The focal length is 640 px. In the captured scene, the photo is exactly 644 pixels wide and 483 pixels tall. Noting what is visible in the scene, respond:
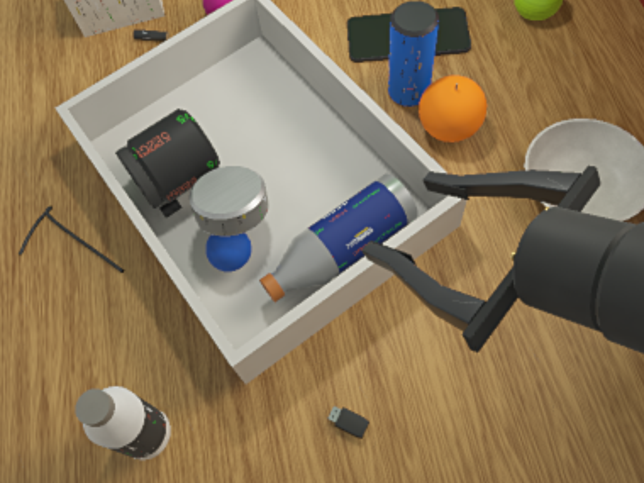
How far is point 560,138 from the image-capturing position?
2.511 ft

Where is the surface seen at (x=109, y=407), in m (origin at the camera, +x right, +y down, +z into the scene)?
(-0.180, 0.140, 0.541)

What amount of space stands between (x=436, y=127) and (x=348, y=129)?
0.379ft

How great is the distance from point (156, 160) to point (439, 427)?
0.41 meters

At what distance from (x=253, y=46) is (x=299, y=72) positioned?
3.23 inches

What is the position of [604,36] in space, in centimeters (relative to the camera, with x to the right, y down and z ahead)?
(36.6, -26.7, 84.7)

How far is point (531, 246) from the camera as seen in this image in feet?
1.10

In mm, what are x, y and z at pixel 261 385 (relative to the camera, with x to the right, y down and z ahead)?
(-64, 152, 686)

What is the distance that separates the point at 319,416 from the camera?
66.8 cm

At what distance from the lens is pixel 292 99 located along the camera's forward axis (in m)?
0.84

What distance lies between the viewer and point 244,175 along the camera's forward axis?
0.71 metres

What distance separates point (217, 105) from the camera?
842 millimetres

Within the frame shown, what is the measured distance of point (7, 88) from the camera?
886 mm

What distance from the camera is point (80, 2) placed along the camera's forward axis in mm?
861

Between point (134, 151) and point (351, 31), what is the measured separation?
35.0 centimetres

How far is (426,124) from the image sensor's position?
2.509 feet
